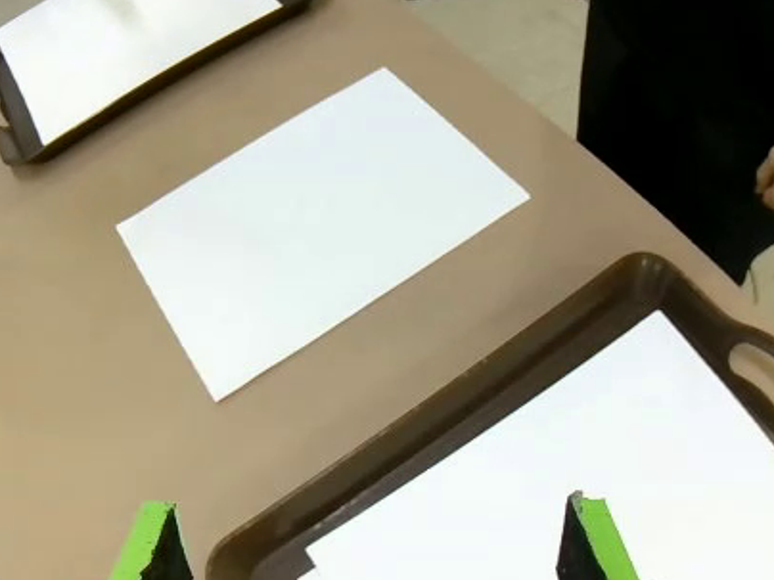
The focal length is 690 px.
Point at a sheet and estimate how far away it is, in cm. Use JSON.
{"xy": [271, 247], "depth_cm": 55.8}
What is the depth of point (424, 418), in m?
0.447
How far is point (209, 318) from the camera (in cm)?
53.4
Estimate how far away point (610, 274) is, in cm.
47.0
